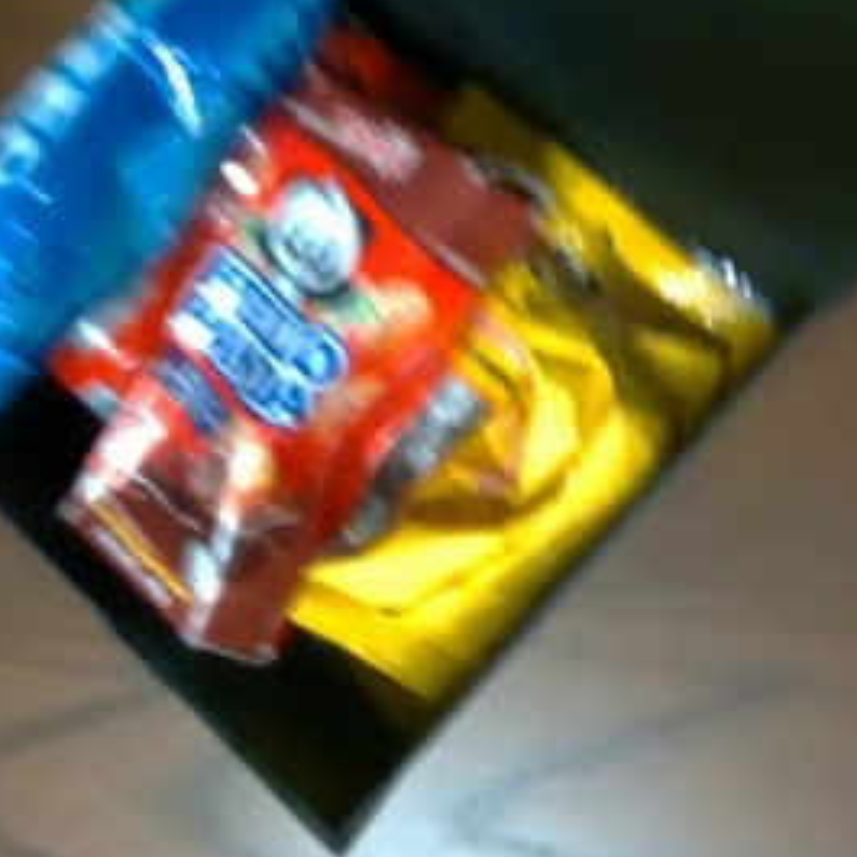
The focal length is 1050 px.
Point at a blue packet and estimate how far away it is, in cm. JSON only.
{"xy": [111, 137], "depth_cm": 26.6}
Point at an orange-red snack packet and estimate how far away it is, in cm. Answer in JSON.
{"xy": [276, 386], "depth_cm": 26.2}
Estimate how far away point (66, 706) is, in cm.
36.5
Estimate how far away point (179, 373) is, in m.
0.278
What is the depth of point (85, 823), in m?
0.362
